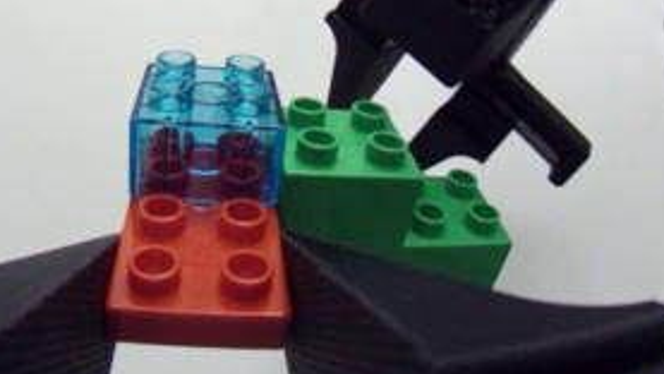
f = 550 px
| distance camera to pixel 135,272 | 0.09 metres |
| the blue brick at pixel 207,130 distance to camera | 0.11 metres |
| measured depth of pixel 34,181 | 0.30 metres |
| camera range to pixel 25,8 | 0.41 metres |
| the big green bricks at pixel 396,190 camera range | 0.12 metres |
